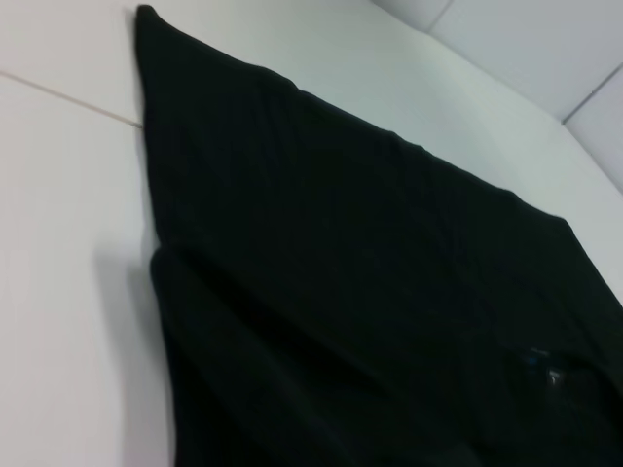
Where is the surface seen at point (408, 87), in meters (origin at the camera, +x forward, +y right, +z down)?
(0.671, 0.117, -0.170)

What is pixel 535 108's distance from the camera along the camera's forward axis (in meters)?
1.046

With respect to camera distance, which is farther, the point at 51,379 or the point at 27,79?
the point at 27,79

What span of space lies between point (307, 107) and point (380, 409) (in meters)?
0.269

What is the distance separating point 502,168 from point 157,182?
0.485 meters

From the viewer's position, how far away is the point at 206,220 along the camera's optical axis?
0.943 feet

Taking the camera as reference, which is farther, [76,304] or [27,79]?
[27,79]

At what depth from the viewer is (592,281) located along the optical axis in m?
0.571

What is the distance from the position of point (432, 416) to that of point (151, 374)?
0.137 m

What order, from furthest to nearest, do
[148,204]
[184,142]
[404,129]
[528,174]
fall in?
[528,174] → [404,129] → [184,142] → [148,204]

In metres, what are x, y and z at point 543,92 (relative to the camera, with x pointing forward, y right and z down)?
(1.040, 0.414, -0.251)

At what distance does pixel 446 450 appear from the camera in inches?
10.50

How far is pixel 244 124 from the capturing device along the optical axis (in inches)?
15.21

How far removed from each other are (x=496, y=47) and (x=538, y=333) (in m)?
0.665

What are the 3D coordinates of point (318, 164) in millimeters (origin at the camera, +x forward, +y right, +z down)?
(406, 10, -50)

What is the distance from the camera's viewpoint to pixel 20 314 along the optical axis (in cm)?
20.3

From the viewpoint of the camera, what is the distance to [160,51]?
38.5 centimetres

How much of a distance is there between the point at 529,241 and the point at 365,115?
0.190 metres

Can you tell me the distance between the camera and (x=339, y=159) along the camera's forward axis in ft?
1.418

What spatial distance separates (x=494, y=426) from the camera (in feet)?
1.028

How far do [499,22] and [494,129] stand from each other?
0.258 metres

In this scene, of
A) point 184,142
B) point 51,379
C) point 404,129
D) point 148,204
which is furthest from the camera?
point 404,129
